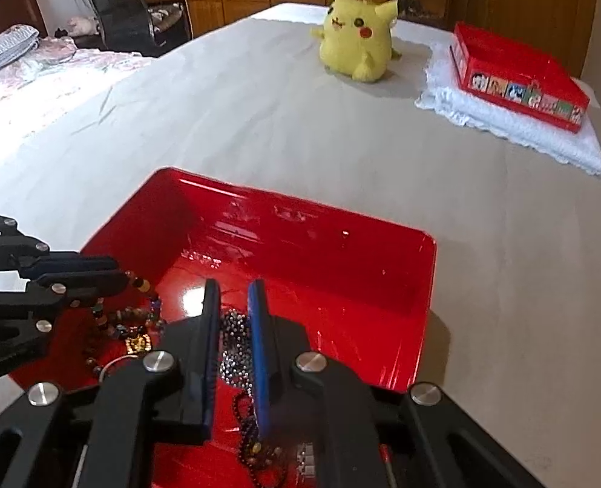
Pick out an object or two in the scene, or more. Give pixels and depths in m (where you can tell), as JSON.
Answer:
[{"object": "red tray", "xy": [354, 228], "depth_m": 0.294}, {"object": "brown bead bracelet", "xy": [127, 325]}, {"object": "silver chain necklace", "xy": [236, 349]}]

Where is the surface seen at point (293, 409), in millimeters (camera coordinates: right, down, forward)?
(0, 35, 73)

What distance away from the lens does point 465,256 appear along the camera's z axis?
13.53 inches

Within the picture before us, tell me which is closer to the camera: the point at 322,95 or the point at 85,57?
the point at 322,95

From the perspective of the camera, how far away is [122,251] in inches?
11.43

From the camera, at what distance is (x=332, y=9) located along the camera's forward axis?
51.7 cm

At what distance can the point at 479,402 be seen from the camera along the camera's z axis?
248 mm

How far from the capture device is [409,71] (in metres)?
0.63

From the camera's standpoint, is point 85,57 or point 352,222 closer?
point 352,222

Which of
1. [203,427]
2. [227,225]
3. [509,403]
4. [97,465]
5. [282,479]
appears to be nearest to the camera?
[97,465]

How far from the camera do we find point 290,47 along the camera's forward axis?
2.288 feet

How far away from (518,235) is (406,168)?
0.519ft

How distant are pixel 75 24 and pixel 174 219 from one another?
8.881 feet

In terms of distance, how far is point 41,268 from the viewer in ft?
0.52

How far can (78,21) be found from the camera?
1.99 meters

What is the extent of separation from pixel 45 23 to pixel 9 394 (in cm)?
284.6

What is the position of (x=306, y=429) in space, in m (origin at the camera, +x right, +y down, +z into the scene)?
(0.003, 0.038, 0.070)

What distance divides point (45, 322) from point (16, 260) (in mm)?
52
